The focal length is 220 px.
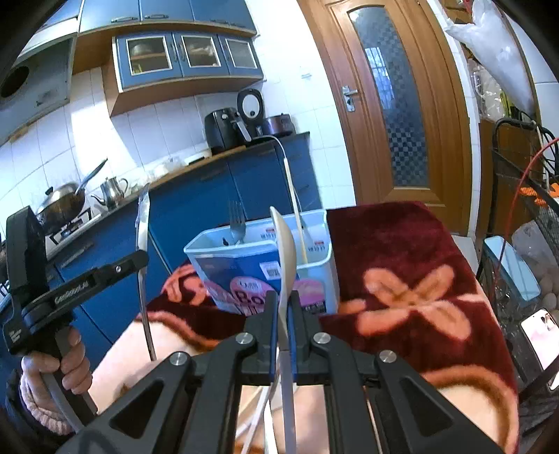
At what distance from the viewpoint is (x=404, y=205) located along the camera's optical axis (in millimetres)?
435

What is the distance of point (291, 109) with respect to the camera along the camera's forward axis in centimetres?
136.2

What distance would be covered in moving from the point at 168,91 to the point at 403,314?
142.6cm

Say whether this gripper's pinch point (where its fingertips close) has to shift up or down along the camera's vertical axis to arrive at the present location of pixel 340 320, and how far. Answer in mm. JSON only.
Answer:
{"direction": "down", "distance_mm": 55}

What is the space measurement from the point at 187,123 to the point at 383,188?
1400mm

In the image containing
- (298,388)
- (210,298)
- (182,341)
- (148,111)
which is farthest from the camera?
(148,111)

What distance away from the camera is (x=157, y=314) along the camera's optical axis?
331 millimetres

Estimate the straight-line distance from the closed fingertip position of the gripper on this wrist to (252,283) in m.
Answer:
0.109

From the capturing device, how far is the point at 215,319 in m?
0.292

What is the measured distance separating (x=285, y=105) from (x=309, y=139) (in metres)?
0.324

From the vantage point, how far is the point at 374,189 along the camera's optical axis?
1.344 metres

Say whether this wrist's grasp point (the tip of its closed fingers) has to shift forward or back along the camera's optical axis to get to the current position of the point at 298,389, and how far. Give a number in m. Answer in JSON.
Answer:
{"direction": "forward", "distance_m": 0.043}

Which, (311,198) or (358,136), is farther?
(311,198)

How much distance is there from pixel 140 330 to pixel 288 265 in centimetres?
34.3

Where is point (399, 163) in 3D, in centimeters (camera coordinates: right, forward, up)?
(76.1, 115.1, 50.7)

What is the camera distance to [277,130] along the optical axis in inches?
50.56

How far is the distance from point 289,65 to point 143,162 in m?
1.193

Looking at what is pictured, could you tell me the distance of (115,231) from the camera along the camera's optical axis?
0.572 m

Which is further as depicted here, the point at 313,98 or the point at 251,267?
the point at 313,98

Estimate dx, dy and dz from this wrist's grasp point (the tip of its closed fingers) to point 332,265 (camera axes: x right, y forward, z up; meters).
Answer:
(0.059, 0.113, 0.010)

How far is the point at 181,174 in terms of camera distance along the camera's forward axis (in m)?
0.731

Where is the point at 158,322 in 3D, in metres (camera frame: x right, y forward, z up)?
(-0.212, 0.313, -0.139)

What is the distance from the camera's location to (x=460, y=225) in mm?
1069

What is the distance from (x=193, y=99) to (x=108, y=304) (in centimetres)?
137.9

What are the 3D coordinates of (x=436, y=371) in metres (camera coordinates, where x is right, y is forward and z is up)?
(0.148, 0.134, -0.122)

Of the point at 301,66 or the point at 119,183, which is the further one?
the point at 301,66

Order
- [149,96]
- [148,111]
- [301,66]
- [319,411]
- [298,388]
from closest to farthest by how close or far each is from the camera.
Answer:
1. [319,411]
2. [298,388]
3. [149,96]
4. [148,111]
5. [301,66]
